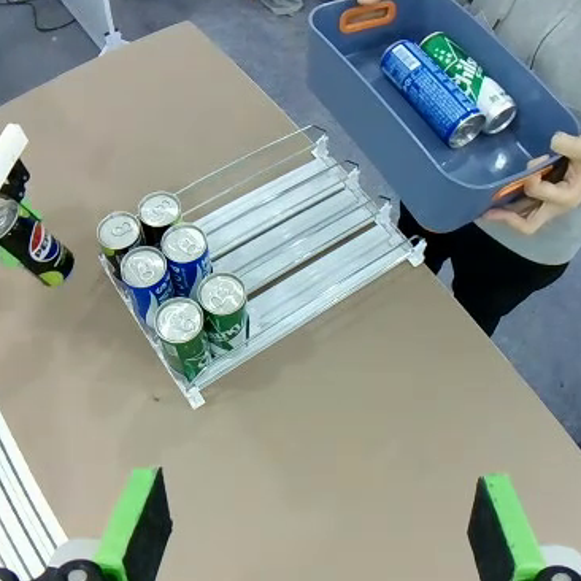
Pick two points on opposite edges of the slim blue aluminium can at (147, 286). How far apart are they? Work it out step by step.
Real span ~ 4.7 cm
Endpoints: (128, 291), (170, 281)
Apparent span = sqrt((170 - 128)**2 + (291 - 281)**2) = 43 px
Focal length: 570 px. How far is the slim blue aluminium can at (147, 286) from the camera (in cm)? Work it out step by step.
Depth = focal length * real span / apparent span = 570 * 4.7 / 43 = 62.3 cm
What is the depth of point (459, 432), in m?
0.699
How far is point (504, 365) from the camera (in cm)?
74.0
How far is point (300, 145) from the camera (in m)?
0.862
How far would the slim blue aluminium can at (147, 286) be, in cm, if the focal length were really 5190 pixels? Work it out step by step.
Depth = focal length * real span / apparent span = 5190 * 4.7 / 43 = 567.3 cm
